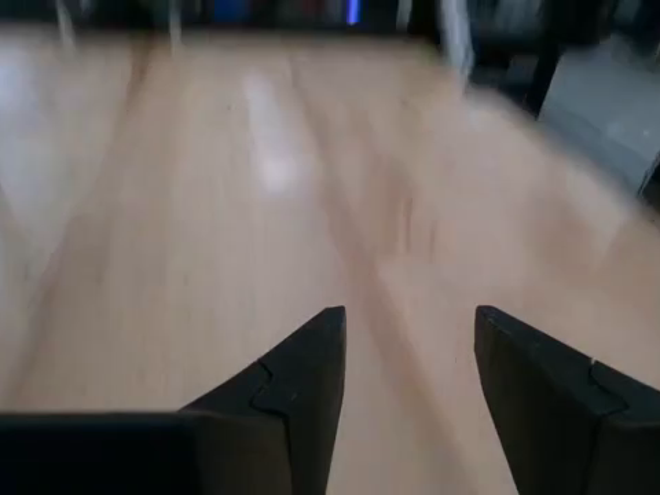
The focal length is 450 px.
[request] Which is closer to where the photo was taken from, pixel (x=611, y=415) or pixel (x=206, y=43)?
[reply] pixel (x=611, y=415)
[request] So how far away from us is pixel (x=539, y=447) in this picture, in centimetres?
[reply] 7.1 cm
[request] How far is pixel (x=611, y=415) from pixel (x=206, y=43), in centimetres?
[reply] 55.0 cm
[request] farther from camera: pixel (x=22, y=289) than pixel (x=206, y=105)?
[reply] no
